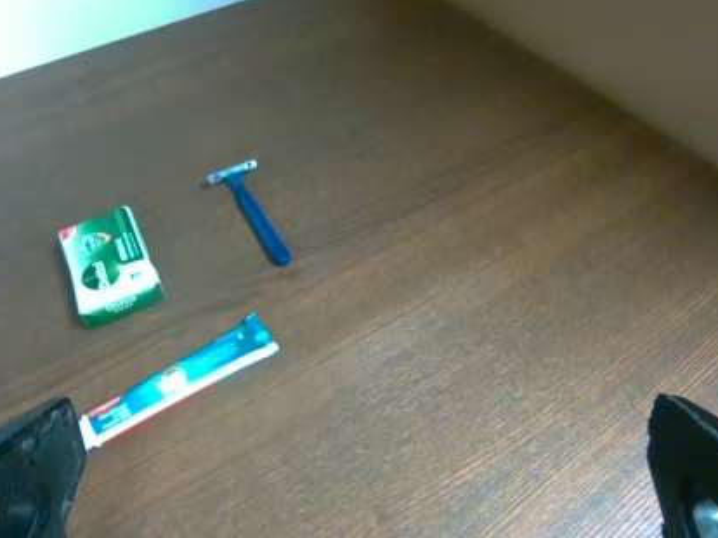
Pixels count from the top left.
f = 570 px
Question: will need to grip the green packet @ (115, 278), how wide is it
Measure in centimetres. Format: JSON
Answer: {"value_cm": 5.5}

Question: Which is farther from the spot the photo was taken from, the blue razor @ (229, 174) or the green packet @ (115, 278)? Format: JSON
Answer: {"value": "blue razor"}

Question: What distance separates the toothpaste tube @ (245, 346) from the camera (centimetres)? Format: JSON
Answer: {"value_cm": 38.4}

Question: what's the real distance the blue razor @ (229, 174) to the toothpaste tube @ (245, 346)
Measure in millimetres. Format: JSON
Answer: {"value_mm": 175}

